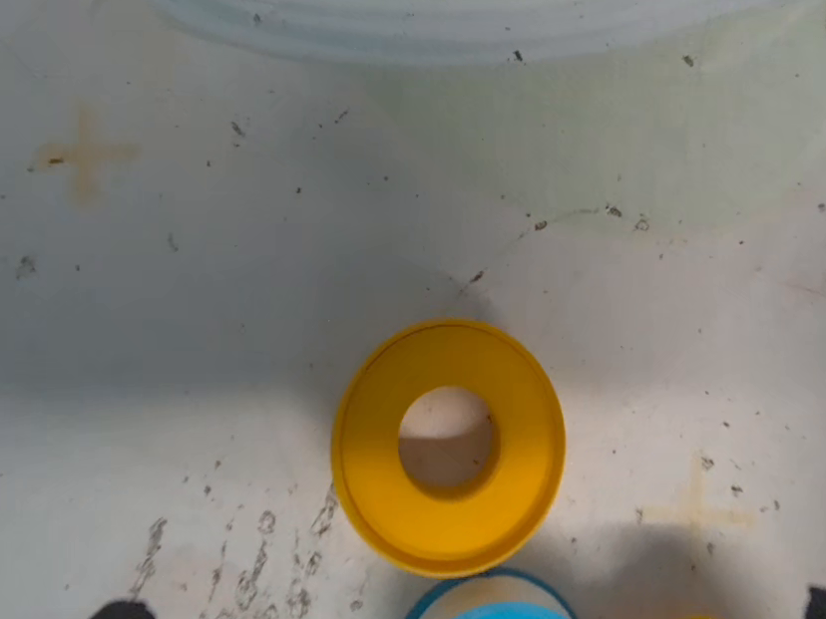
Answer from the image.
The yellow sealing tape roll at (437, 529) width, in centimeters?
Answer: About 5.6 cm.
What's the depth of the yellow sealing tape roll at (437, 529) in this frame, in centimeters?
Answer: About 15.9 cm.
